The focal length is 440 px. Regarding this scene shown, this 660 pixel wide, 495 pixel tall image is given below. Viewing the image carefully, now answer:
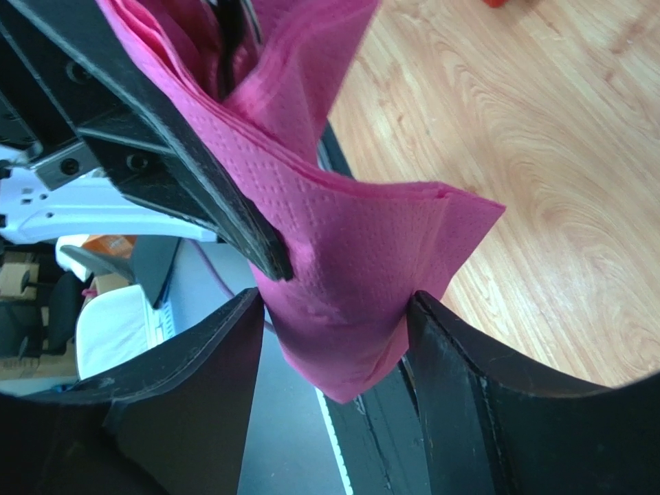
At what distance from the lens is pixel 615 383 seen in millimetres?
316

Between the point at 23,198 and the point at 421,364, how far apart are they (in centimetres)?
42.1

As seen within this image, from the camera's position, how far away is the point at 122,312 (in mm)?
1397

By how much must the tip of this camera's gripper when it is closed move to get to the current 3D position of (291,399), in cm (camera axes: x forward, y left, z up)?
(42.0, 5.0, -17.8)

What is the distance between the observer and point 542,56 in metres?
0.38

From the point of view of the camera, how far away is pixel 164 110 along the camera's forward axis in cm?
9.4

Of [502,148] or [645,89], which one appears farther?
[502,148]

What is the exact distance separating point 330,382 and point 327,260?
2.72 inches

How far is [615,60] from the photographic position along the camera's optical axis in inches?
13.35

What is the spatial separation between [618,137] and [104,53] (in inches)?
14.19

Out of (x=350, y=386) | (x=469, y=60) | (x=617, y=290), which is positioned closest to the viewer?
(x=350, y=386)

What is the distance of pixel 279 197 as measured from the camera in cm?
8.7

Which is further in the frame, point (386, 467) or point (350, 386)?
point (386, 467)

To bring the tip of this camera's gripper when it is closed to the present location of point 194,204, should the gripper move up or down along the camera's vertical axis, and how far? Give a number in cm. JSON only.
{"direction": "up", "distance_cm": 2.9}

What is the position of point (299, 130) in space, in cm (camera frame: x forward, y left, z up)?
(8.2, 0.6, 2.2)

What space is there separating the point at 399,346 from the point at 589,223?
0.869 ft

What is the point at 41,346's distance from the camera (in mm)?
3325

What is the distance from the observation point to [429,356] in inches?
4.19

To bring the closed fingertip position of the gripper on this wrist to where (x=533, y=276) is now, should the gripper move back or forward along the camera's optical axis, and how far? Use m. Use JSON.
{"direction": "forward", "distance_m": 0.218}

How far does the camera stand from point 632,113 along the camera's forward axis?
0.33m

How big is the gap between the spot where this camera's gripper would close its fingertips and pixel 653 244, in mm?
278

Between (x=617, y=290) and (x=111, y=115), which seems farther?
(x=617, y=290)

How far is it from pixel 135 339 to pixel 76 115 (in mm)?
1390

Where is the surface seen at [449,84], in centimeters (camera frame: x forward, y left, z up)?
(45.2, -12.2, 16.7)

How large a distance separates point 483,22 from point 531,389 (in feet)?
1.49

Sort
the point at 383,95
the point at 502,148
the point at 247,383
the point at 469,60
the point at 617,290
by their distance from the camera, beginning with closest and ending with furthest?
the point at 247,383, the point at 617,290, the point at 502,148, the point at 469,60, the point at 383,95

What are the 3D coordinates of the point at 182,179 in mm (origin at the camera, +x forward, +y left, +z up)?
(127, 42, 19)
